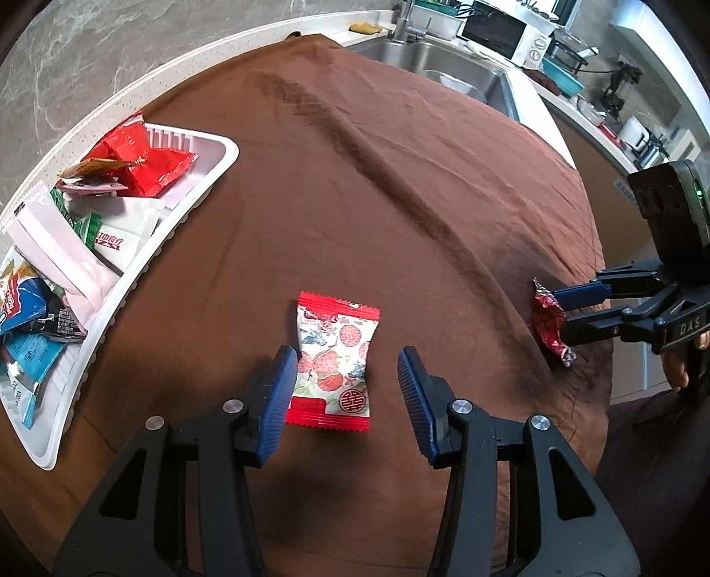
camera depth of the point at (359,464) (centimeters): 13.1
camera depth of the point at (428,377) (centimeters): 9.2
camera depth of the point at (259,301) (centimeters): 16.3
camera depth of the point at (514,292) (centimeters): 19.6
